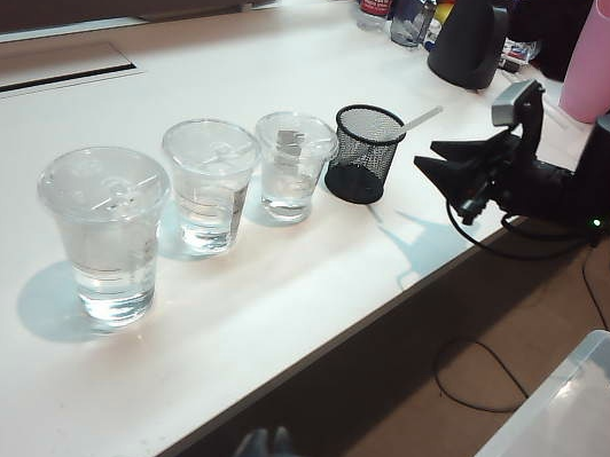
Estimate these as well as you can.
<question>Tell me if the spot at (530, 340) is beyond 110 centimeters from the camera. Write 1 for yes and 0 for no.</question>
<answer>1</answer>
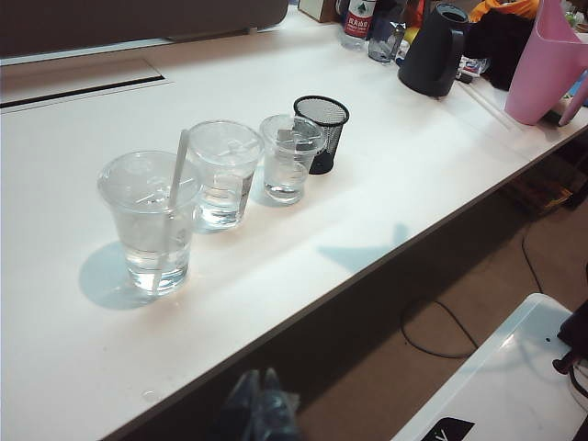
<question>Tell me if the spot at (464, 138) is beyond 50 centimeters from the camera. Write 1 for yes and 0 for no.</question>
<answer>1</answer>
